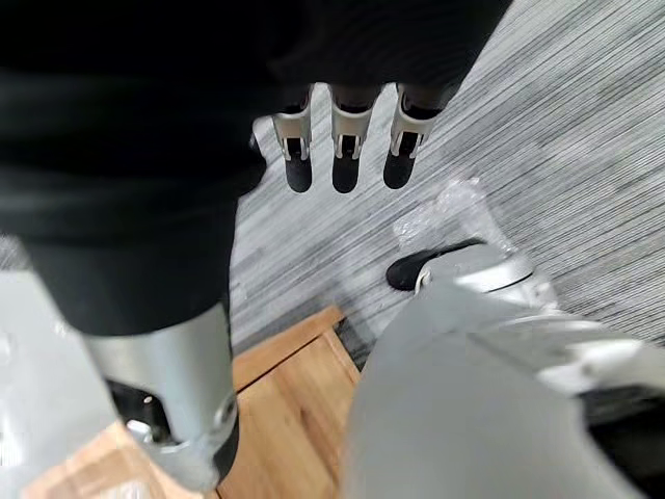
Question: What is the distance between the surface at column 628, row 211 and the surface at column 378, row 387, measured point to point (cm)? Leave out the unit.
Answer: 59.8

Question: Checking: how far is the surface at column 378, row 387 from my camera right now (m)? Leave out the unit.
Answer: 0.176

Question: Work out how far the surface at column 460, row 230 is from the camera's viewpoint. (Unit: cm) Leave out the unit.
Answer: 60.1

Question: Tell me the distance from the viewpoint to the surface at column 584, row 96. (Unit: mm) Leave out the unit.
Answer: 524

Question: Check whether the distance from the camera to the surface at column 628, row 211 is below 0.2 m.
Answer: No

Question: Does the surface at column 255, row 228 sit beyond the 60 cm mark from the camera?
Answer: Yes

